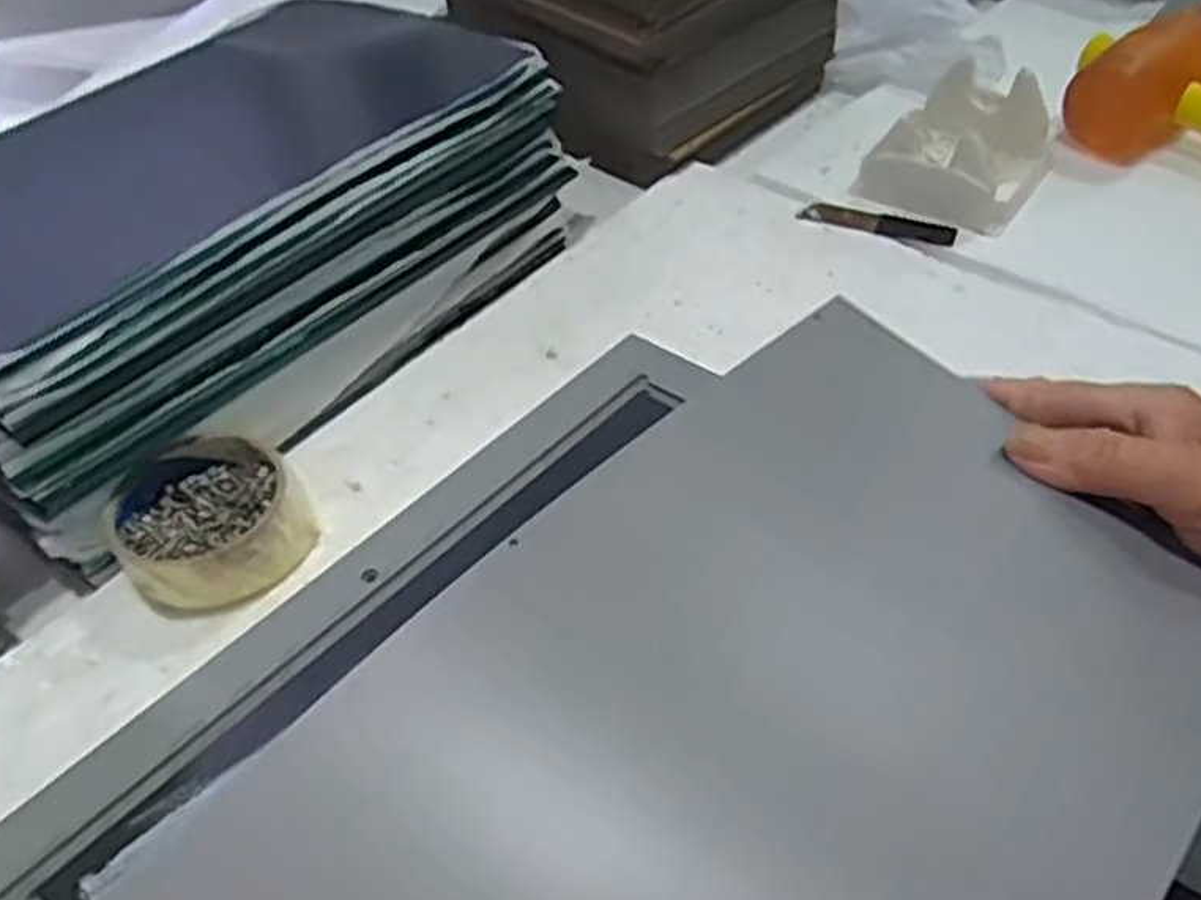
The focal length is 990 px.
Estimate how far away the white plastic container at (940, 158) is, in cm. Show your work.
Edges: (895, 122), (1046, 172)
Physical size ≈ 10.9 cm
Size in pixels = √((1046 - 895)² + (172 - 122)²) = 159 px
Distance from the camera = focal length × physical size / size in pixels = 990 × 10.9 / 159 = 67.9 cm
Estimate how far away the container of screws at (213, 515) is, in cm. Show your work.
Edges: (123, 571), (299, 478)
Physical size ≈ 9.7 cm
Size in pixels = √((299 - 123)² + (571 - 478)²) = 199 px
Distance from the camera = focal length × physical size / size in pixels = 990 × 9.7 / 199 = 48.3 cm
